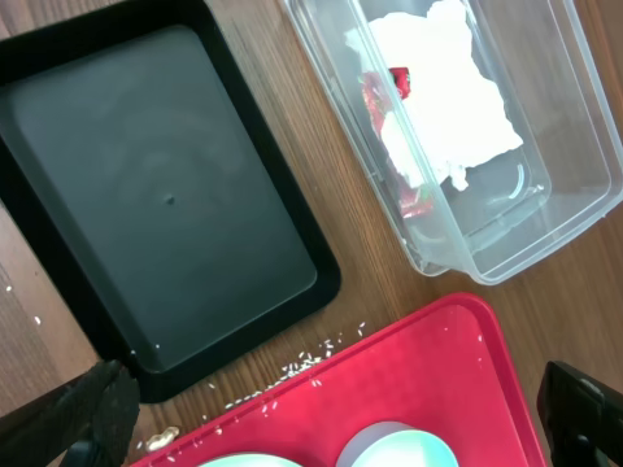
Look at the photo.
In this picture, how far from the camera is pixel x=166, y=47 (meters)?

Estimated at 0.352 m.

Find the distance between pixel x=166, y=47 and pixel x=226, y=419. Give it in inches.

They're about 12.4 in apart.

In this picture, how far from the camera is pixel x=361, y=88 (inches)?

Pixel x=361, y=88 sits about 14.4 in away.

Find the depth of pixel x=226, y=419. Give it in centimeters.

That's 36.5 cm.

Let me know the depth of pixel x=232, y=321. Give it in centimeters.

Estimated at 36.7 cm.

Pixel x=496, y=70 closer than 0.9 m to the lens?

yes

